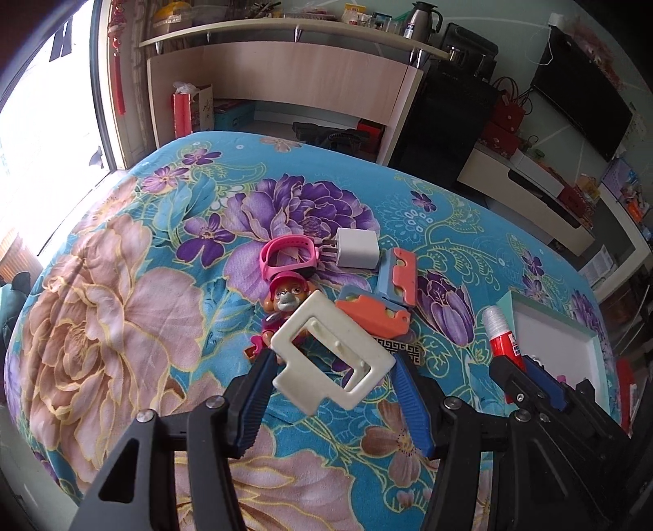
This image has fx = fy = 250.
Checking the surface at (168, 433) against the surface at (389, 94), the farther from the camera turns out to be the surface at (389, 94).
Checking the surface at (152, 229) against the surface at (132, 283), the farther from the camera turns out to be the surface at (152, 229).
Checking the surface at (531, 282) against the surface at (255, 323), the farther from the camera turns out to be the surface at (531, 282).
From the viewpoint of this photo, the surface at (497, 244) is 35.2 cm away.
The segment joining the surface at (389, 94) and the surface at (497, 244) has a length of 116.3 cm.
